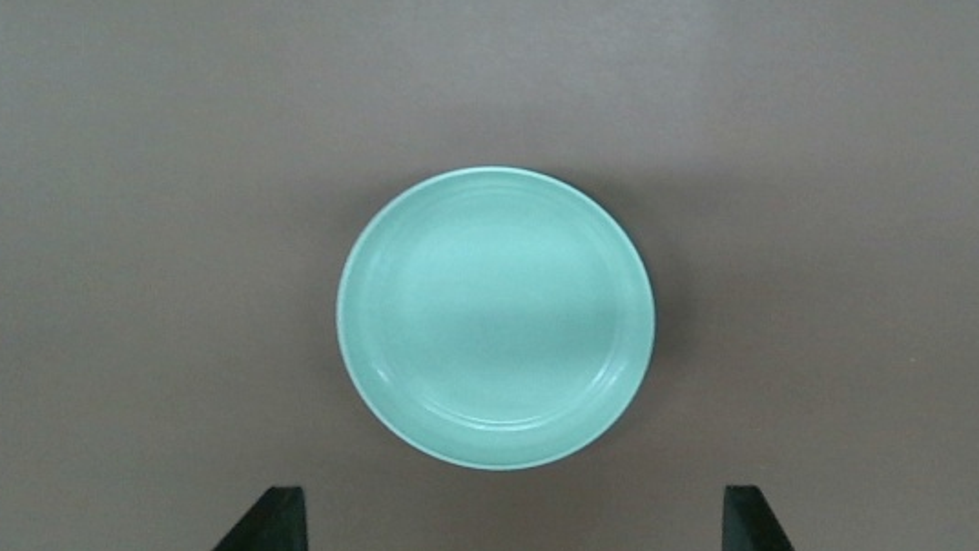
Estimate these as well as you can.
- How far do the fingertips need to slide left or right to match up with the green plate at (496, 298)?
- 3.2 centimeters to the left.
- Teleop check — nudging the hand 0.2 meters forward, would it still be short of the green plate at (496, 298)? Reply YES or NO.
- YES.
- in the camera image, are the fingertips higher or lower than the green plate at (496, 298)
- Lower.
